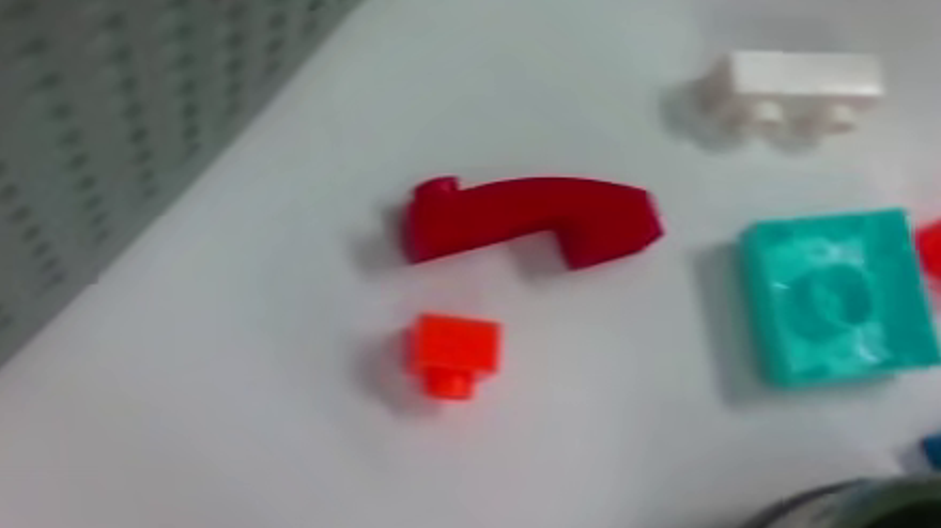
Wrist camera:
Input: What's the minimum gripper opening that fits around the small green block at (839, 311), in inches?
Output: Probably around 1.3 inches.
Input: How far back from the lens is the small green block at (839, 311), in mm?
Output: Approximately 254 millimeters.
